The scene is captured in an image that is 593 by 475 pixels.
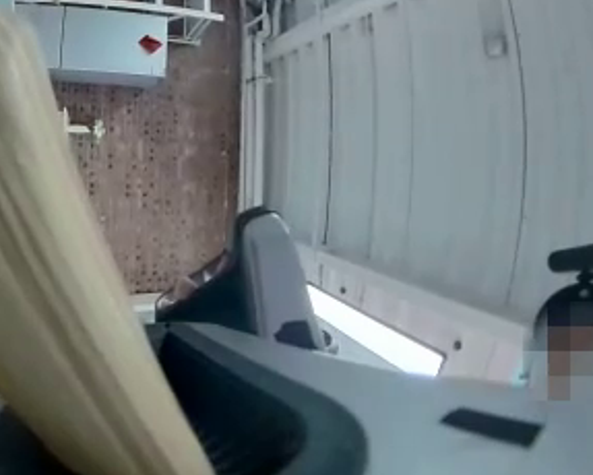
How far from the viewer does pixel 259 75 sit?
270.5 cm

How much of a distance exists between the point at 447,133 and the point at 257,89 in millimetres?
1686

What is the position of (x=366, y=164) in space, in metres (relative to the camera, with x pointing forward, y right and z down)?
(2.437, 0.543, -0.531)

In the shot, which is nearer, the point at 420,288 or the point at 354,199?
the point at 420,288

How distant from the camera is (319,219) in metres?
2.801

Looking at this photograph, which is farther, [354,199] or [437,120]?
[354,199]

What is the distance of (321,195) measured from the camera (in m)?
2.790

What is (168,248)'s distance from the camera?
2.835 meters

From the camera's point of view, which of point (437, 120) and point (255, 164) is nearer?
point (437, 120)

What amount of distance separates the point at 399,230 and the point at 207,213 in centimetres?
173.3

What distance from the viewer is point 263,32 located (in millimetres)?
2598

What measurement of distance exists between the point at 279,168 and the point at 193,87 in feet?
3.993

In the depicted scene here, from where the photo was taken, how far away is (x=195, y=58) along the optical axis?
8.508 feet

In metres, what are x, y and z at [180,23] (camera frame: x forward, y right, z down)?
(2.369, -0.959, -2.036)

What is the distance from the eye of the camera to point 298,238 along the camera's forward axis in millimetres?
3080

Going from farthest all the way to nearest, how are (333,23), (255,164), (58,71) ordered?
(255,164)
(333,23)
(58,71)

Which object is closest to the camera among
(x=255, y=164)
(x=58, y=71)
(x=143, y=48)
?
(x=58, y=71)

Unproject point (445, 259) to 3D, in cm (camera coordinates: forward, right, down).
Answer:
(205.5, 92.0, 15.2)

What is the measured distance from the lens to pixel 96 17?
4.984ft

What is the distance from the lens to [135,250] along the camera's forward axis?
2.626 m

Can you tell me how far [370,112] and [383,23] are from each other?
65.7 centimetres

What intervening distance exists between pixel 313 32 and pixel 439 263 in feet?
6.697

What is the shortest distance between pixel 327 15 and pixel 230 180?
5.836 feet
